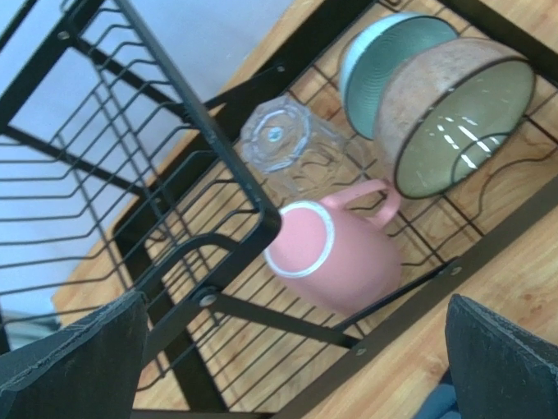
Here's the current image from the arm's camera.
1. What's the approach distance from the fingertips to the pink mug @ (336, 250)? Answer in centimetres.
About 15.1 cm, forward only.
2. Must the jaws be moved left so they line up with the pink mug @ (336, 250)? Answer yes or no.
No.
